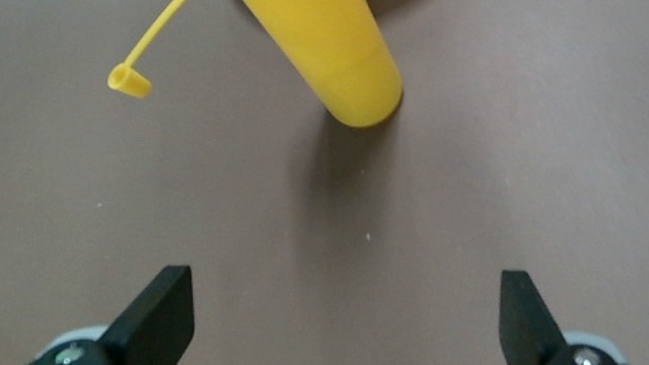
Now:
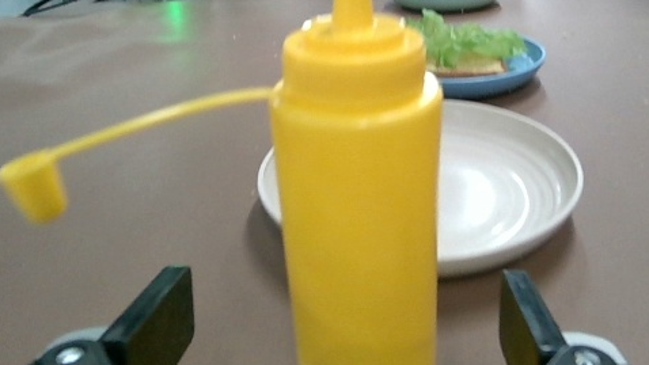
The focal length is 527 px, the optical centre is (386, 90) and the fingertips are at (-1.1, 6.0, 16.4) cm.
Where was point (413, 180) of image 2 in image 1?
out of view
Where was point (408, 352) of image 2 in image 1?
[369, 58]
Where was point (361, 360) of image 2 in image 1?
[344, 74]
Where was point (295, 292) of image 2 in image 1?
[292, 59]
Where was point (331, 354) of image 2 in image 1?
[326, 78]
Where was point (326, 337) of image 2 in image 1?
[320, 71]
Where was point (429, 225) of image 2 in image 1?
out of view
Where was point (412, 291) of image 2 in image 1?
[357, 30]
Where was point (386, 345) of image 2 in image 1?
[354, 61]
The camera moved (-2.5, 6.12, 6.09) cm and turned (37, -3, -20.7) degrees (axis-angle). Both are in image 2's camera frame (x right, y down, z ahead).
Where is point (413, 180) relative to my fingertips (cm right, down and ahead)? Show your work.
Match in image 1: out of view, so can't triangulate
Depth ≈ 13.4 cm
Right of the camera = (x − centre x) × depth ÷ focal length = (413 − 386) × 13.4 ÷ 527 = 0.7 cm
Down from the camera = (y − centre y) × depth ÷ focal length = (180 − 90) × 13.4 ÷ 527 = 2.3 cm
Offset = (right, down, depth) − fingertips = (0.7, 2.3, 13.4) − (-1.1, 6.0, 16.4) = (1.8, -3.7, -3.0) cm
If I closed now, would that point be between the fingertips? no
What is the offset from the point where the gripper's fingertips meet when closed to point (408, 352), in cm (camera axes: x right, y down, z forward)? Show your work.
Match in image 1: (369, 58)
Lens distortion: small
With the camera's turn undone = (369, 58) rotated by (-37, 3, 20.7) degrees = (340, 430)
Disparity in y = 430 − 352 = 78 px
Pixels from centre = 430 − 90 = 340 px
Depth = (focal length × move down − pixels from centre × move ahead) ÷ disparity = (527 × 6.12 − 340 × 6.09) ÷ 78 = (3225.24 − 2070.6) ÷ 78 = 1154.64 ÷ 78 = 14.8 cm
Right of the camera = (x − centre x) × depth ÷ focal length = (408 − 386) × 14.8 ÷ 527 = 0.6 cm
Down from the camera = (y − centre y) × depth ÷ focal length = (352 − 90) × 14.8 ÷ 527 = 7.4 cm
Offset = (right, down, depth) − fingertips = (0.6, 7.4, 14.8) − (-1.1, 6.0, 16.4) = (1.7, 1.4, -1.6) cm
If I closed now, would that point be between the fingertips? maybe
